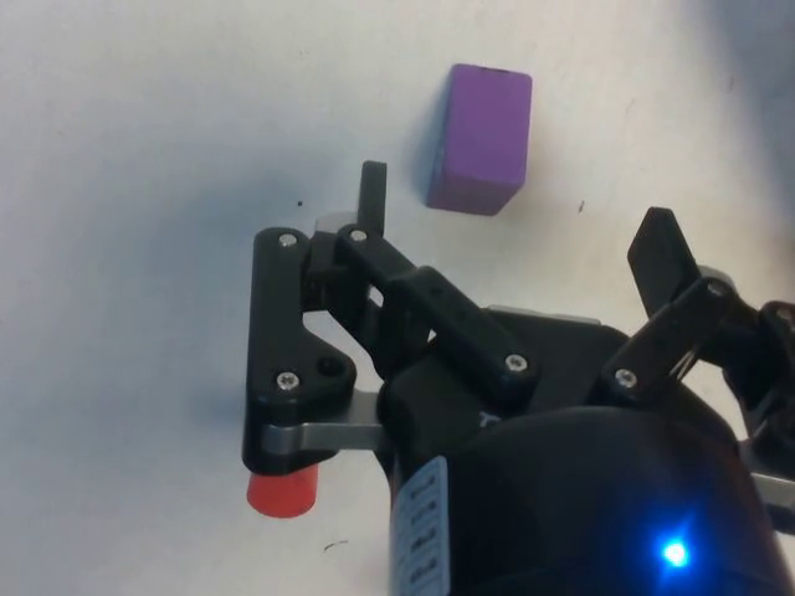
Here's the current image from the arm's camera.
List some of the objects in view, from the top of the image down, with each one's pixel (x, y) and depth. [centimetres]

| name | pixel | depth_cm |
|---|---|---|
| purple block | [481, 163] | 26.2 |
| red cylinder | [292, 496] | 31.5 |

